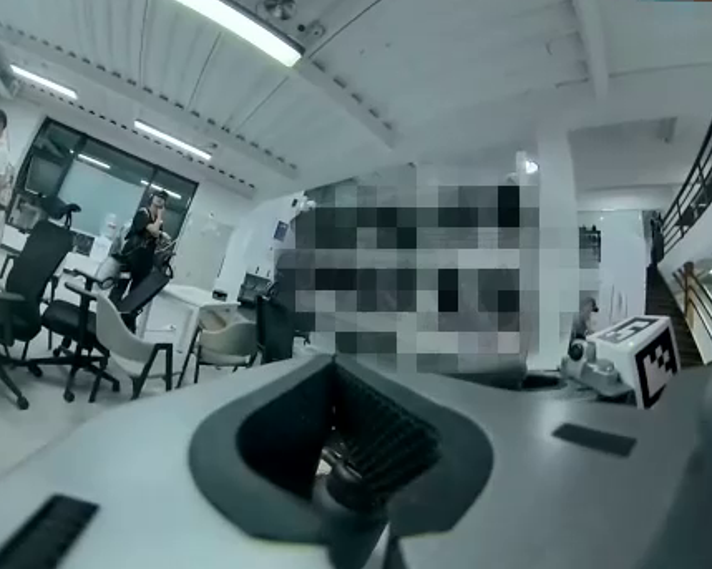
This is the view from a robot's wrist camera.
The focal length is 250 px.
Input: Do you think the surface at (133, 266) or the surface at (153, 344) is closer to the camera? Use a full sentence.
Output: Between the surface at (133, 266) and the surface at (153, 344), the one closer to the camera is the surface at (153, 344).
Input: Looking at this photo, what's the depth of the surface at (377, 32)? Use a full sentence.
Output: The camera sees the surface at (377, 32) at a depth of 1.22 metres.
Input: In terms of distance from the camera, does the surface at (233, 126) exceed the surface at (443, 116)?
Output: yes
Input: Do you think the surface at (543, 158) or the surface at (327, 116) is closer to the camera? Use a full sentence.
Output: The surface at (543, 158) and the surface at (327, 116) differ in depth, and the closer of them is the surface at (543, 158).
